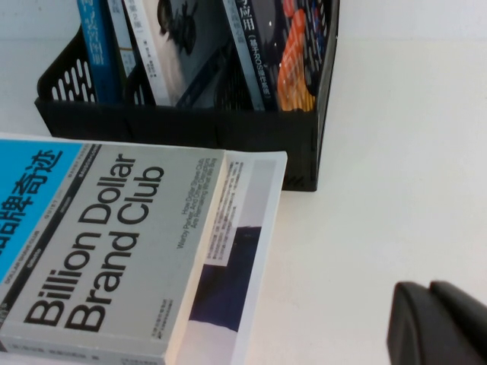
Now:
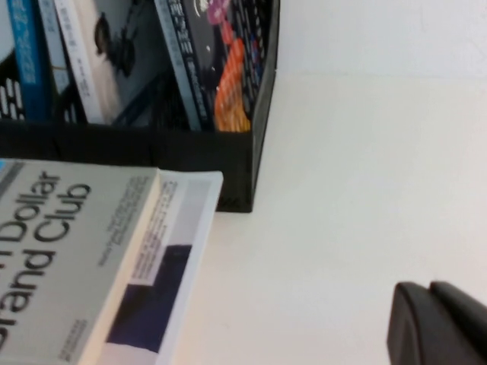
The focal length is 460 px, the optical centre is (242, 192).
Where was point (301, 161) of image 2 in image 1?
[363, 134]
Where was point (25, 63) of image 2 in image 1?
[93, 44]
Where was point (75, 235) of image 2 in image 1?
[154, 217]
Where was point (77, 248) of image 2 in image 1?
[157, 230]
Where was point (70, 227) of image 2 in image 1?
[149, 210]
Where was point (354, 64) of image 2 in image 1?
[417, 25]
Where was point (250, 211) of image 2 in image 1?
[315, 189]
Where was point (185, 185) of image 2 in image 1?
[251, 166]
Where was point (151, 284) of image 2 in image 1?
[225, 264]
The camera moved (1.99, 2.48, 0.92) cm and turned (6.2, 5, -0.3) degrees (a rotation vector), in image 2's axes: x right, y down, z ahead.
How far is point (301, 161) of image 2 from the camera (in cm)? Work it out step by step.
In image 1: (363, 134)
Lens distortion: small
With the camera's turn undone = (363, 134) rotated by (-6.2, -5, 0.3) degrees = (320, 185)
Shift in y = 185 - 161 = 24 px
Pixels from centre = 185 - 192 = -7 px
Depth = (focal length · move down - pixels from centre · move ahead) / shift = (460 · 2.48 - (-7) · 0.92) / 24 = (1140.8 - (-6.44)) / 24 = 1147.24 / 24 = 47.8 cm
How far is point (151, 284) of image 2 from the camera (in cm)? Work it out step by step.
In image 1: (225, 264)
Lens distortion: small
With the camera's turn undone = (225, 264) rotated by (-6.2, -5, 0.3) degrees = (183, 317)
Shift in y = 317 - 284 = 33 px
Pixels from centre = 317 - 192 = 125 px
Depth = (focal length · move down - pixels from centre · move ahead) / shift = (460 · 2.48 - 125 · 0.92) / 33 = (1140.8 - 115) / 33 = 1025.8 / 33 = 31.1 cm
